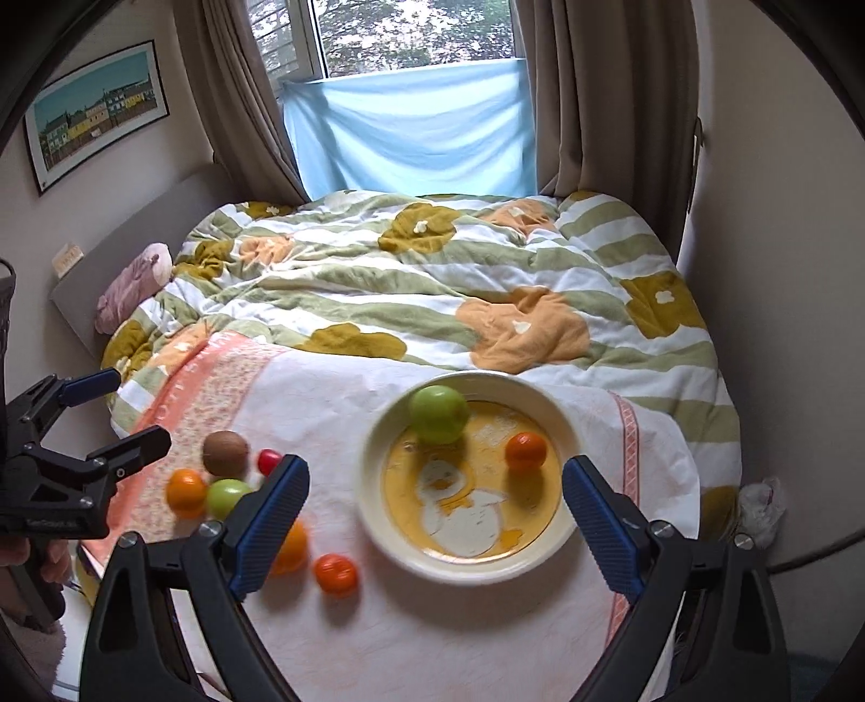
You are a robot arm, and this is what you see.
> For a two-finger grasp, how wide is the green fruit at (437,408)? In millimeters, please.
52 mm
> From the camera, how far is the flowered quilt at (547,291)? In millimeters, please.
707 mm
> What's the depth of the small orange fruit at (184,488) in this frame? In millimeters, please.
259 mm
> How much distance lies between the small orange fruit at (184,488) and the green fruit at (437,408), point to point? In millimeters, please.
282 mm
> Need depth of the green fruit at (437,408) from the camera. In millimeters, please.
284 mm
